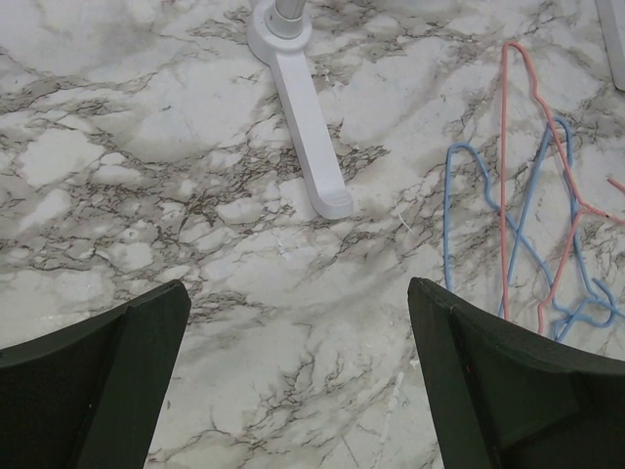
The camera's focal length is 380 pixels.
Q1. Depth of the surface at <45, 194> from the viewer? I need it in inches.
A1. About 11.3 in.

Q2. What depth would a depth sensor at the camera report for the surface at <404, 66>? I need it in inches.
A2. Looks like 16.5 in.

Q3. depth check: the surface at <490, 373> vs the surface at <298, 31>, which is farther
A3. The surface at <298, 31> is the farther one.

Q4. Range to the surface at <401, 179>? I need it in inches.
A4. About 15.4 in from the camera.

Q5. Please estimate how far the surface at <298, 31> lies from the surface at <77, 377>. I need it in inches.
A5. 13.6 in or so.

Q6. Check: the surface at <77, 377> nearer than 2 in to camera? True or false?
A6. False

